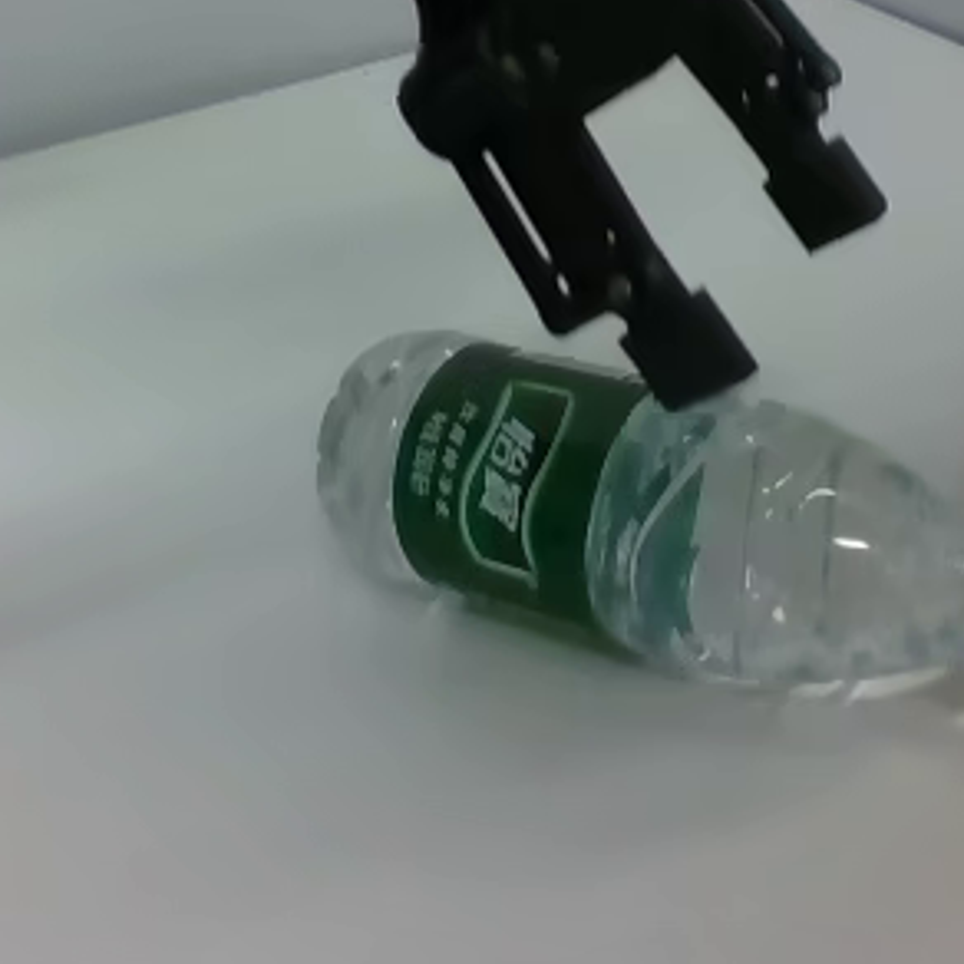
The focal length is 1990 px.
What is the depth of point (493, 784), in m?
0.42
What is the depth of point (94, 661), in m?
0.48
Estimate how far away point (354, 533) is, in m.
0.47
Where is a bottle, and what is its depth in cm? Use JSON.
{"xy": [734, 539], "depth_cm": 41.0}
